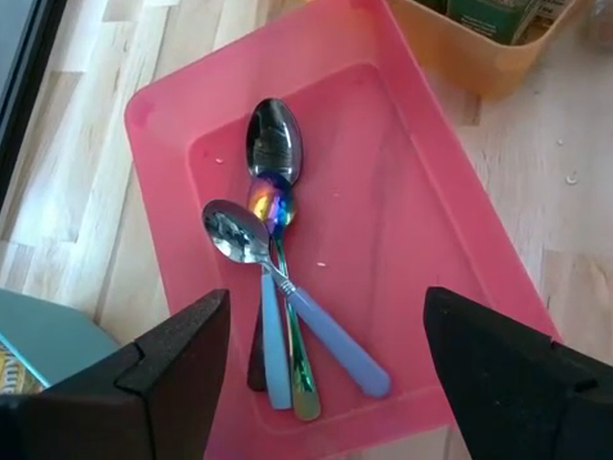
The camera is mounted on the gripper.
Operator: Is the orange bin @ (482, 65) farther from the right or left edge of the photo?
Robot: Left
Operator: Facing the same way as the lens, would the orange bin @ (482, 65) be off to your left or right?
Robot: Right
